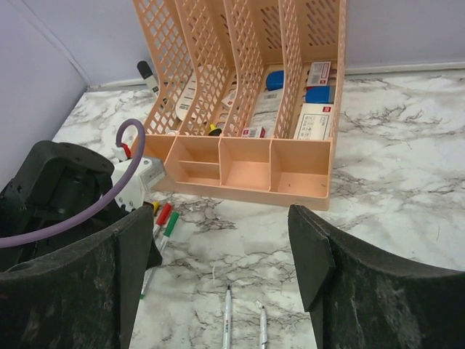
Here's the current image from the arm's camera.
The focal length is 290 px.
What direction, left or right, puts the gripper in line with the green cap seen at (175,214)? Left
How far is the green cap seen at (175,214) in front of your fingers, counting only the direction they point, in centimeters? 17.9 centimeters
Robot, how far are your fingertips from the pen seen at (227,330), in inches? 11.4 inches
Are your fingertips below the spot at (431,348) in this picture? No
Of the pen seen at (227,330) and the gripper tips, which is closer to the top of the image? The gripper tips
